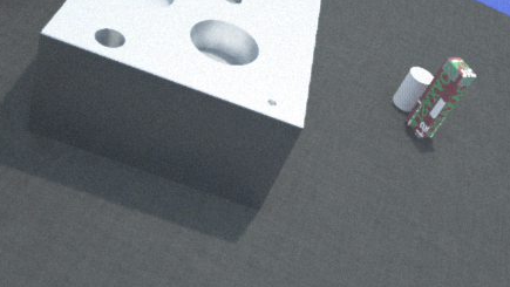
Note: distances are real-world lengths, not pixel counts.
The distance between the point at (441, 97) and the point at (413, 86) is 2.8 cm.
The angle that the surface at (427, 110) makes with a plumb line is 0 deg.
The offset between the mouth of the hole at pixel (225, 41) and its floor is 1.8 cm.
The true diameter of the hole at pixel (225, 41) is 3.6 cm.
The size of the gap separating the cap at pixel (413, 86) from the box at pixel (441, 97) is 0.7 cm.
